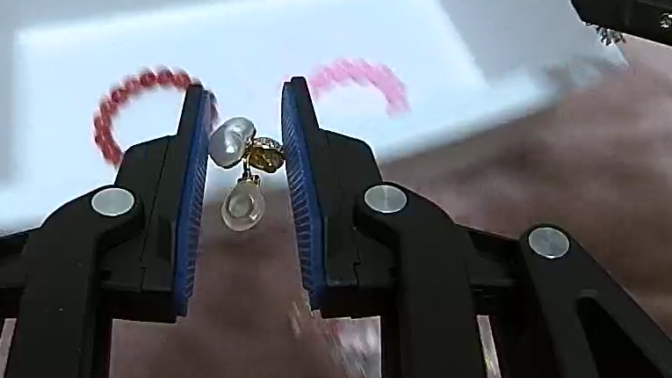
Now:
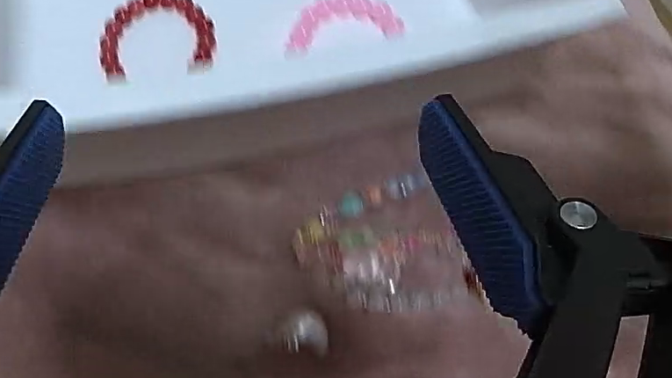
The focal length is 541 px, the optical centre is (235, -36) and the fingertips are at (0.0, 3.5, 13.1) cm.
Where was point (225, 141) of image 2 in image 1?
[221, 219]
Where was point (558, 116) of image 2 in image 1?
[565, 170]
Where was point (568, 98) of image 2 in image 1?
[577, 150]
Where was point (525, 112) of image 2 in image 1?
[531, 170]
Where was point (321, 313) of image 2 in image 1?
out of view
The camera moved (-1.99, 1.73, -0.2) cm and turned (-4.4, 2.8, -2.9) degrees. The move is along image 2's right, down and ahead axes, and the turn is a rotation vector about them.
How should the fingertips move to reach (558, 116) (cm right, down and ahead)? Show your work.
In image 1: (565, 170)
Lens distortion: too large to triangulate
Depth by eye ~ 26.5 cm
Right of the camera ~ 18.8 cm
Down from the camera ~ 8.8 cm
From the fingertips = (right, down, depth) - fingertips = (18.8, 8.8, 26.5) - (0.0, 3.5, 13.1) = (18.8, 5.3, 13.4) cm
Would closing now pinch that exact spot? no
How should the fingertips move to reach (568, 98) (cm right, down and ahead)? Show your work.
In image 1: (577, 150)
Lens distortion: too large to triangulate
Depth by eye ~ 27.2 cm
Right of the camera ~ 20.0 cm
Down from the camera ~ 8.0 cm
From the fingertips = (right, down, depth) - fingertips = (20.0, 8.0, 27.2) - (0.0, 3.5, 13.1) = (20.0, 4.5, 14.1) cm
Would closing now pinch that exact spot? no
